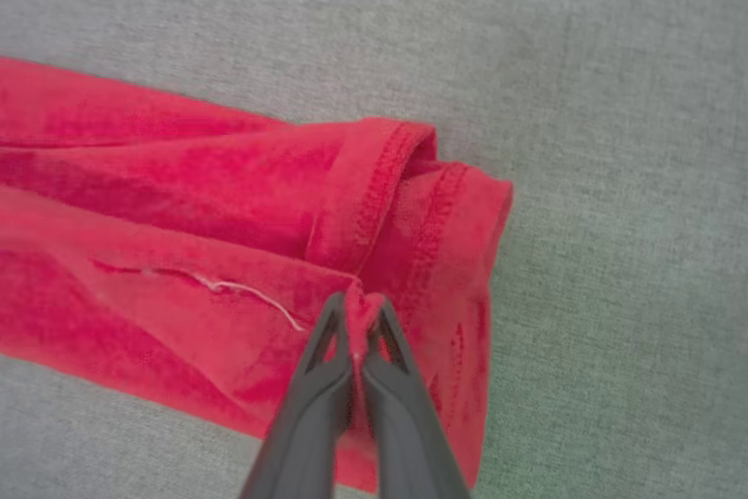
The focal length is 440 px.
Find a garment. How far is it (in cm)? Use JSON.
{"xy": [93, 237], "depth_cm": 14.0}
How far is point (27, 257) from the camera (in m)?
0.155
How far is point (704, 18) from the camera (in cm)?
14.5
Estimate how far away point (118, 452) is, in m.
0.164
